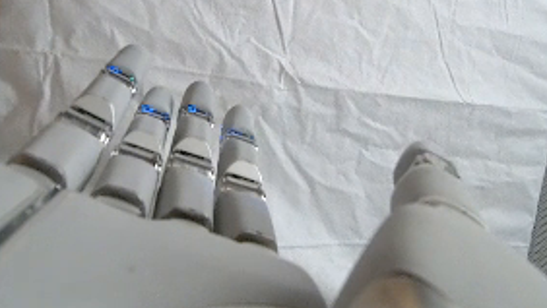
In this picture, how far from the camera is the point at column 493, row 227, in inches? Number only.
28.6

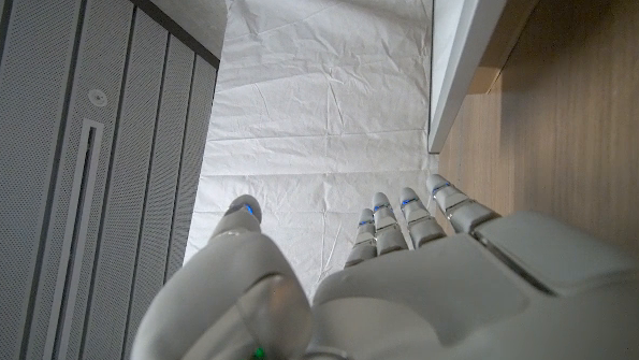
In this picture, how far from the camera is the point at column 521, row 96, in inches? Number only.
7.9

